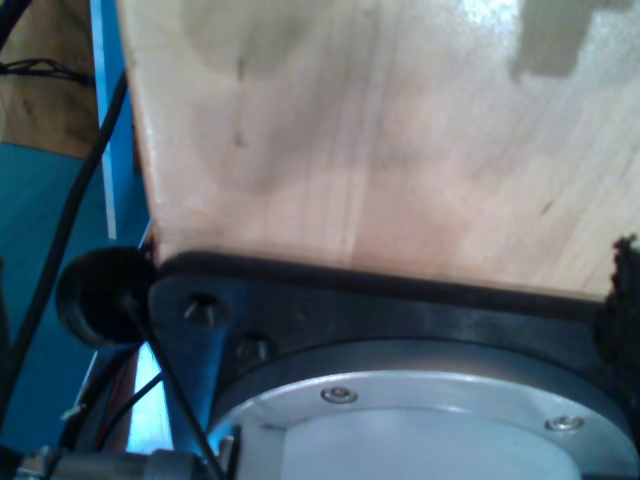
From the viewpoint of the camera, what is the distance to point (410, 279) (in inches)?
5.42

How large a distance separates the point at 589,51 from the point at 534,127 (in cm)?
1.5

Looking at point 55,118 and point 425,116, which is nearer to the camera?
point 425,116

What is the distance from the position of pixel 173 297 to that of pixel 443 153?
0.227 feet

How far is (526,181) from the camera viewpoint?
115 millimetres

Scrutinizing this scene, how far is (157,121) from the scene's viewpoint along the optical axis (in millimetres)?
113

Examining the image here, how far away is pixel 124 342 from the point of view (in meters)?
0.151

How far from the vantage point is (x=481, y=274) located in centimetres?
13.5

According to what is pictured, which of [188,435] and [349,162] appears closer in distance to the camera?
[349,162]

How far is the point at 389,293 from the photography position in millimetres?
135

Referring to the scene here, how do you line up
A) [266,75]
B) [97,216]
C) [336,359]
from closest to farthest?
[266,75] → [336,359] → [97,216]

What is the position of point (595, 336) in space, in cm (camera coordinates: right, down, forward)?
(6.3, 2.1, 13.8)

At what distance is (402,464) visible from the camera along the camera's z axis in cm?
13.2

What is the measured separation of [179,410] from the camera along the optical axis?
170 mm

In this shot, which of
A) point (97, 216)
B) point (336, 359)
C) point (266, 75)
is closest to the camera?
point (266, 75)

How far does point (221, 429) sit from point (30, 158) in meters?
1.448

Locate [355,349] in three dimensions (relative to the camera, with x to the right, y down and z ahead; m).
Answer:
(0.009, 0.024, 0.137)

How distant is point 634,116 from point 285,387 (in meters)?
0.091

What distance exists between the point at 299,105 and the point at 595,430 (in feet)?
0.348

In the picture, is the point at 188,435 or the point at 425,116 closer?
the point at 425,116

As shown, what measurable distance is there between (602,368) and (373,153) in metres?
0.080

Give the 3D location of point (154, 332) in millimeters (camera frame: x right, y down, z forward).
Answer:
(-40, 22, 151)

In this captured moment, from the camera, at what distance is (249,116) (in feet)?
0.361
